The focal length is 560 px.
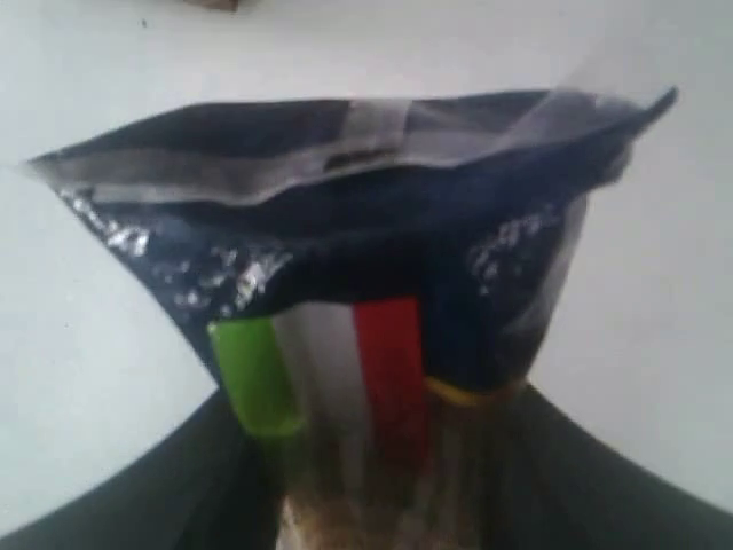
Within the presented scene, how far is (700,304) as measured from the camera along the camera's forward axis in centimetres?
24.4

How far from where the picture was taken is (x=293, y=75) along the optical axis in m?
0.280

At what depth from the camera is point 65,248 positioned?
297 millimetres

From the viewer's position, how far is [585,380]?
25.2 cm

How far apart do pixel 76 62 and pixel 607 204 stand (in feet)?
0.896

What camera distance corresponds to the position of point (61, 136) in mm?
296

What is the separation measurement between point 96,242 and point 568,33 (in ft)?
0.820

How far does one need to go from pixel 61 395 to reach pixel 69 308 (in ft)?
0.147

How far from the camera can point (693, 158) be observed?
244 mm

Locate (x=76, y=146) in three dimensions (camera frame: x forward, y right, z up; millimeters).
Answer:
(296, -150, 54)

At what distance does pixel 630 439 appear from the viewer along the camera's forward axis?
0.817 ft

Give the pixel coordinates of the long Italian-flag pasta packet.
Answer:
(345, 207)

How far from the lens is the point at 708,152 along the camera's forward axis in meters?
0.242

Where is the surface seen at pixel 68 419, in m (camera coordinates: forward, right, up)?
(0.295, -0.153, -0.087)

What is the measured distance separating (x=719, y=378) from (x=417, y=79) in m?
0.187
